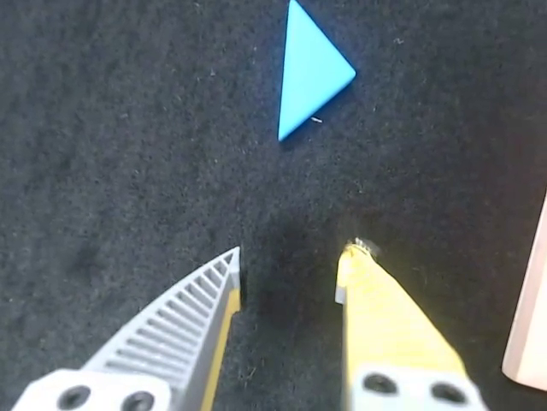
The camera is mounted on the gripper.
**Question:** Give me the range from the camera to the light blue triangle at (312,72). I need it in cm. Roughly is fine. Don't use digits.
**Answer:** fourteen centimetres

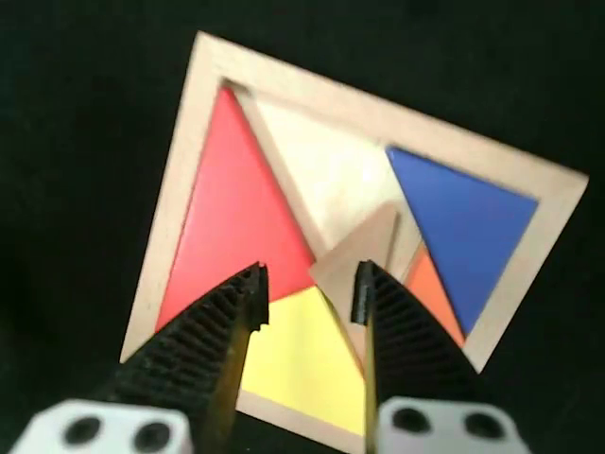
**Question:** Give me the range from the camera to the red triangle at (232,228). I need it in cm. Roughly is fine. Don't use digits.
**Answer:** fourteen centimetres

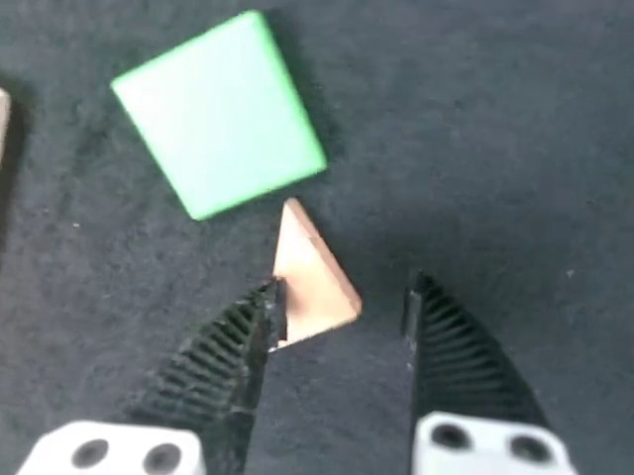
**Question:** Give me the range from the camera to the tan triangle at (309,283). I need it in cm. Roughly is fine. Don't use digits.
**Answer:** twelve centimetres

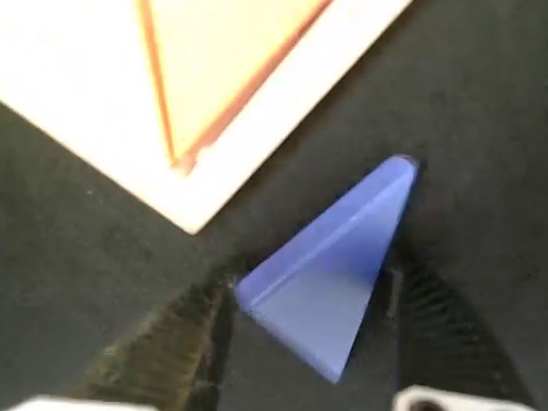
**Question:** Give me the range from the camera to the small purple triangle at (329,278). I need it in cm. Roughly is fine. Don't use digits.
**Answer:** eleven centimetres

